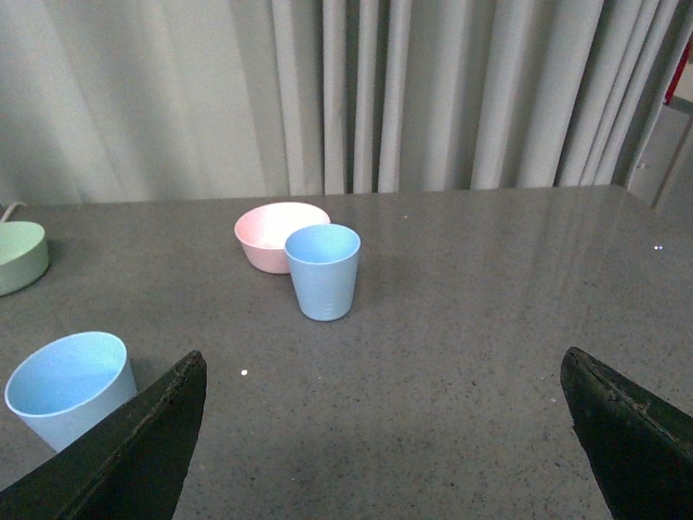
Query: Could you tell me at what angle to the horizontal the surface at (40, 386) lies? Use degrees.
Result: 74°
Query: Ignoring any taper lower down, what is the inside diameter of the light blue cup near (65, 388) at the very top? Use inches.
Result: 2.8 inches
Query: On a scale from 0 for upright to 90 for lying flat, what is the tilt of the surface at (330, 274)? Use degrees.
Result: 8°
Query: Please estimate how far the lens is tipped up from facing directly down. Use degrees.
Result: 57°
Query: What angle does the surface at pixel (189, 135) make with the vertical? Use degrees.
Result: 4°
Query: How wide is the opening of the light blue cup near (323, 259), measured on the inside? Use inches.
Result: 2.8 inches
